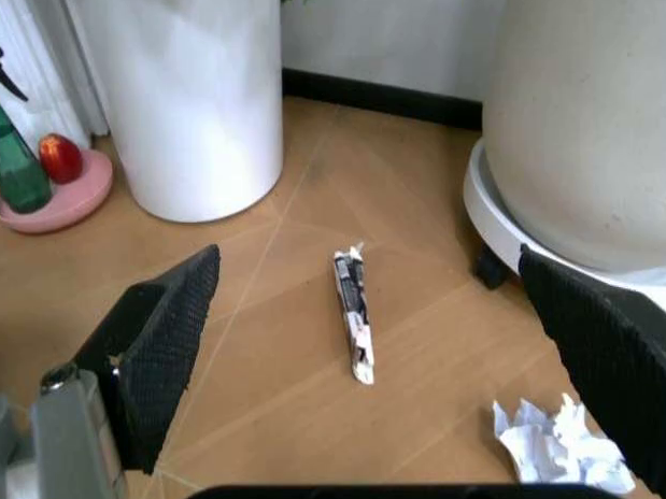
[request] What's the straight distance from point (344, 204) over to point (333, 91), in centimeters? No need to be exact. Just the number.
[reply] 39
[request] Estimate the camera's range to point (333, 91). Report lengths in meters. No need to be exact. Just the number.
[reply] 1.01
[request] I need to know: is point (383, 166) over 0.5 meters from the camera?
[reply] Yes.
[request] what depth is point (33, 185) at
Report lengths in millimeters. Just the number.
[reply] 682
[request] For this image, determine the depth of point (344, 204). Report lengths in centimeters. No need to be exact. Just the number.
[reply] 74
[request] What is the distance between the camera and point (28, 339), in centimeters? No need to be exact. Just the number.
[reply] 52
